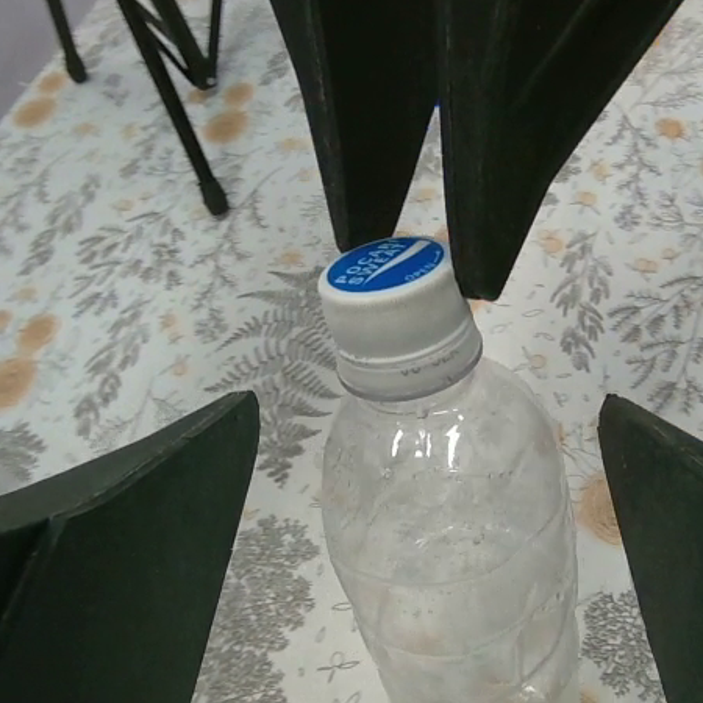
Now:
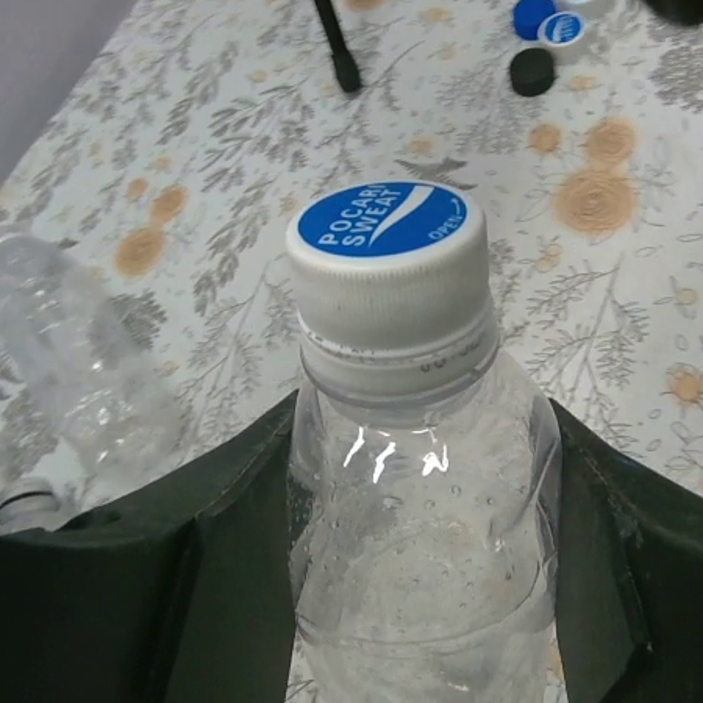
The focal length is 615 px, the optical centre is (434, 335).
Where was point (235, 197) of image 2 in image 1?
[110, 319]
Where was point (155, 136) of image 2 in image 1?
[16, 268]
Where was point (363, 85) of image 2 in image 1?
[230, 207]
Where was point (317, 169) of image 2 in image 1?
[194, 286]
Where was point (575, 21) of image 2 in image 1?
hidden
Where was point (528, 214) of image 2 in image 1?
hidden
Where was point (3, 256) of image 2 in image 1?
out of view
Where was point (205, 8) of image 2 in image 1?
[61, 145]
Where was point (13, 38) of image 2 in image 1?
out of view
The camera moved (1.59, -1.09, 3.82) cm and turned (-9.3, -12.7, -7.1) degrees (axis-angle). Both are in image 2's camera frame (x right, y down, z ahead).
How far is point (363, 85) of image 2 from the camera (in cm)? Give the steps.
In image 1: (230, 207)
Lens distortion: small
With the camera's turn undone = (230, 207) rotated by (9.3, 12.7, 7.1) degrees = (390, 90)
Shift in x = 390 - 363 = 27 px
Pixels from centre = 390 - 434 = -44 px
Depth = (focal length × move right - pixels from centre × move ahead) / shift = (615 × 1.59 - (-44) × 3.82) / 27 = (977.85 - (-168.08)) / 27 = 1145.93 / 27 = 42.4 cm
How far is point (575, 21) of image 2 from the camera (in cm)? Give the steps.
In image 1: hidden, so can't triangulate
Depth by eye ≈ 38.5 cm
